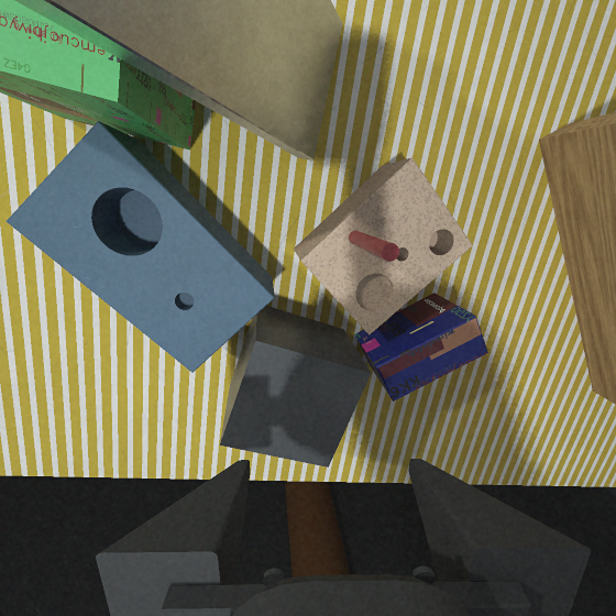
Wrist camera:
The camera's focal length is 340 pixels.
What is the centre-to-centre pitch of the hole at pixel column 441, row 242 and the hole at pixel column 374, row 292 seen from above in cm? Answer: 4 cm
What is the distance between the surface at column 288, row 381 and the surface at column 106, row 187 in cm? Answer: 11 cm
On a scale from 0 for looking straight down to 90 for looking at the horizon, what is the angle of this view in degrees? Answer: 19°
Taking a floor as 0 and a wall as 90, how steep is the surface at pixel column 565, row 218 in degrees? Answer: 90°
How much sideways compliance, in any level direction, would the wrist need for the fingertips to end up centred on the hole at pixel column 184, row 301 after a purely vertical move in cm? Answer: 8 cm
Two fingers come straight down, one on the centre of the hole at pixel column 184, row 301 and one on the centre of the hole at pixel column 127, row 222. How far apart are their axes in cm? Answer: 4 cm
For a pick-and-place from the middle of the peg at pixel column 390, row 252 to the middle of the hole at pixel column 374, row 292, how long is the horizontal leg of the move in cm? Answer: 3 cm
